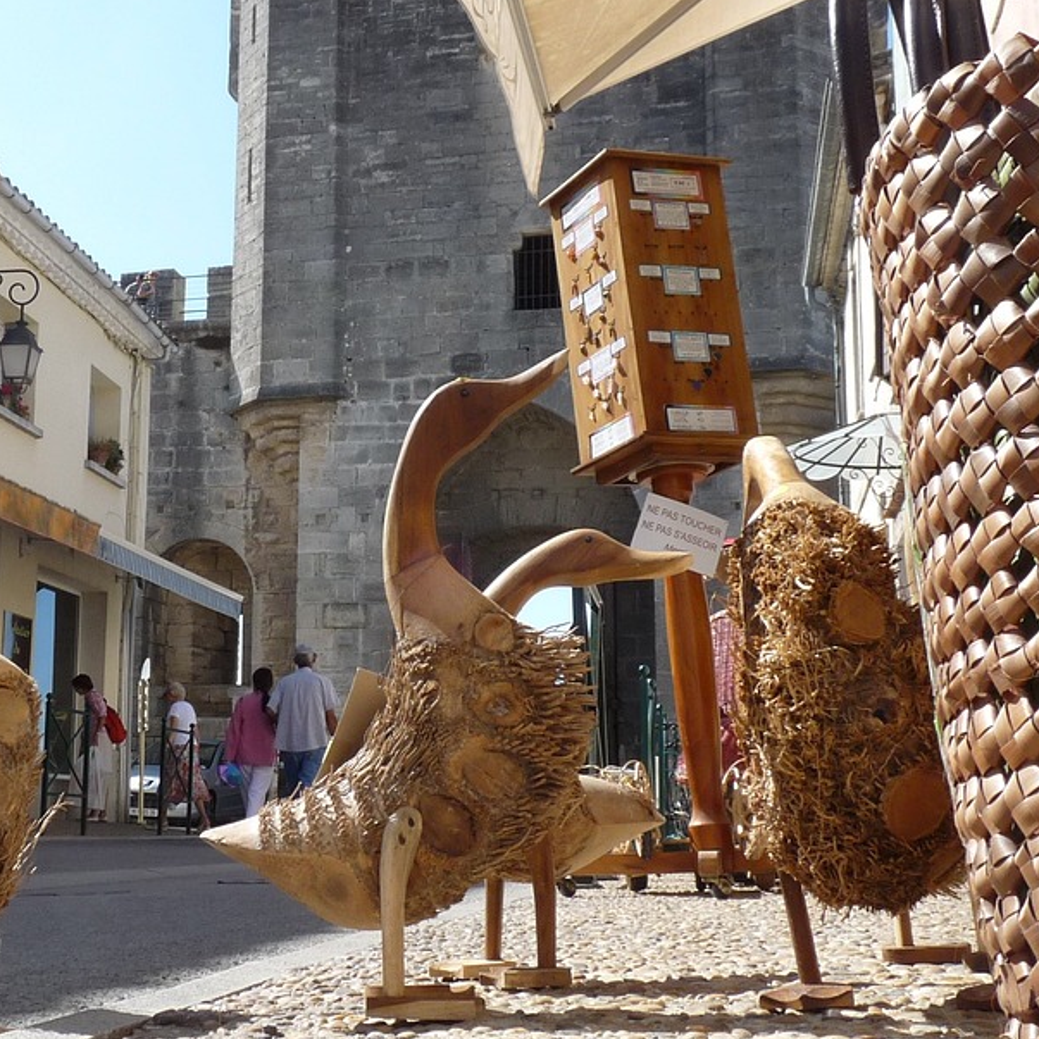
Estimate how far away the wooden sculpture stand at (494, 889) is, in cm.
332.0
